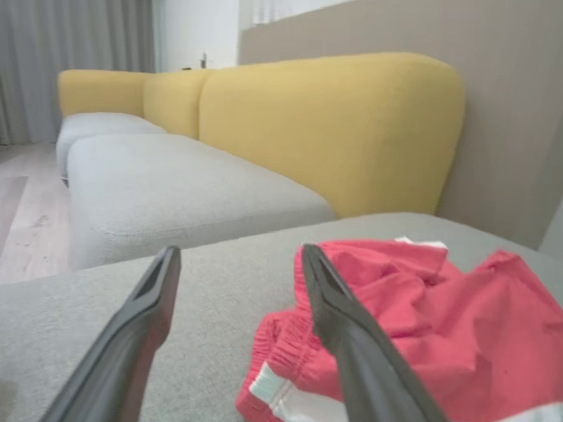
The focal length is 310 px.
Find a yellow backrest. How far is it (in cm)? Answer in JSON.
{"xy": [344, 122], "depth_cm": 75.4}
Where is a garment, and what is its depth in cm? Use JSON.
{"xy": [516, 377], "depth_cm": 20.2}
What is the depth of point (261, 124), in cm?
107.1
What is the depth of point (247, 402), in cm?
17.5
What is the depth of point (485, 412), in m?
0.186
